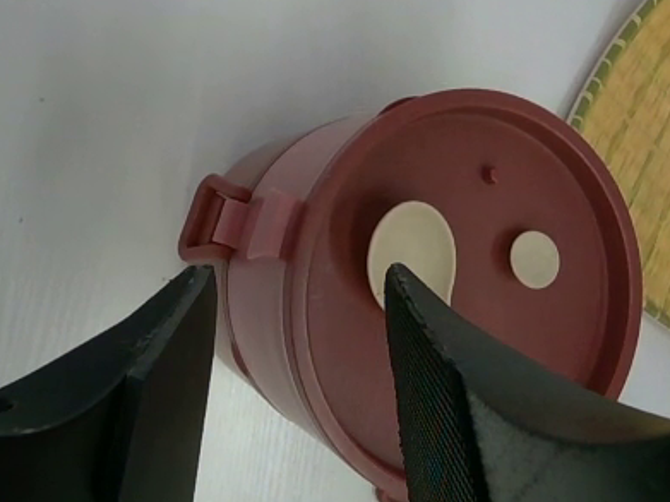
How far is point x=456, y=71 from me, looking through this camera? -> 42.6 centimeters
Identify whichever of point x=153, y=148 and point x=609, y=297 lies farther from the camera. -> point x=153, y=148
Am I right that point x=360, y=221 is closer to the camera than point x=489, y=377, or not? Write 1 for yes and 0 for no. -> 0
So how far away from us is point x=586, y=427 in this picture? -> 6.7 centimeters
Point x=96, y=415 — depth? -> 7.1 centimeters
